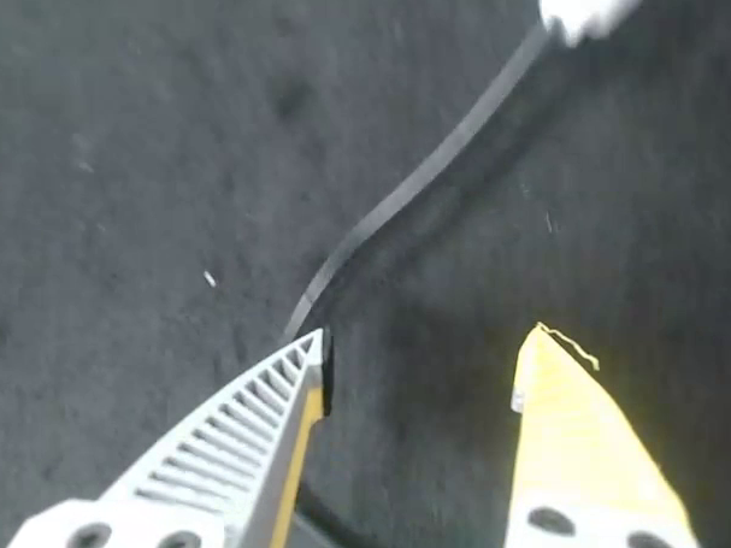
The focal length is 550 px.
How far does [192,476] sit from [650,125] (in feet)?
0.400

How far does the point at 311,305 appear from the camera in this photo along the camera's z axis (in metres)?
0.145

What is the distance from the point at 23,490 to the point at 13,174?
9.6 cm

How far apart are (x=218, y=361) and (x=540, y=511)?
0.322ft

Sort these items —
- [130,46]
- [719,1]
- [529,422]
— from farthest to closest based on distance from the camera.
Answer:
[130,46], [719,1], [529,422]

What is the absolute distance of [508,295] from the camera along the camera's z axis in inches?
5.30

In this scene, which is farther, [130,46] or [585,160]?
[130,46]

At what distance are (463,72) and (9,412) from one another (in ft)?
0.539

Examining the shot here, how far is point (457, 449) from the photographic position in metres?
0.136

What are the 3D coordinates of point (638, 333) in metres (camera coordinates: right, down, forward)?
(0.063, 0.014, 0.128)

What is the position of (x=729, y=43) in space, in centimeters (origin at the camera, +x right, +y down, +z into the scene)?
(8.3, -5.3, 12.5)

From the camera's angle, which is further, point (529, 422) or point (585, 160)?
point (585, 160)

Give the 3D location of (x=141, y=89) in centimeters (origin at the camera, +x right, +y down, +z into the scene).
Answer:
(-6.5, -5.4, 15.8)

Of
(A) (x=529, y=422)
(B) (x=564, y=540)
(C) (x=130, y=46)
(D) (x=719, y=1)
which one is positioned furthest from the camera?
(C) (x=130, y=46)

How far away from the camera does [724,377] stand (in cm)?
12.4

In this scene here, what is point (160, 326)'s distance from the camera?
15.5 centimetres

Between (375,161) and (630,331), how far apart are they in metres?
0.074

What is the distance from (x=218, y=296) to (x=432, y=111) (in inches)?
3.00

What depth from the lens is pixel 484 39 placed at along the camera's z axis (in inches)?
5.40

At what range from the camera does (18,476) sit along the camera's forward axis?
0.164 meters

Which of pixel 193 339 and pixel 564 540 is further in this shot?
pixel 193 339

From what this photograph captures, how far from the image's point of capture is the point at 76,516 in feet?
0.241

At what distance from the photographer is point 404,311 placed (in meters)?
0.140
